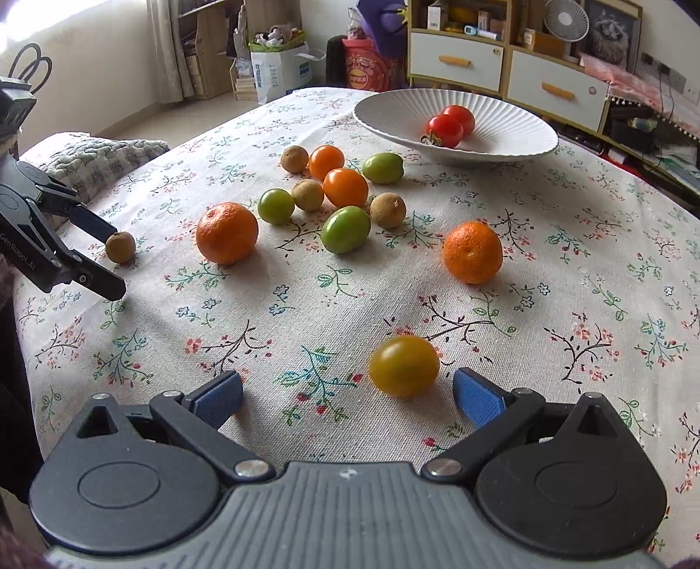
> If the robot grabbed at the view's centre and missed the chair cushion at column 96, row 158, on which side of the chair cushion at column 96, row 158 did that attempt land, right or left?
right
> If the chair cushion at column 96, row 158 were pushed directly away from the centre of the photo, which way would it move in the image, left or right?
left
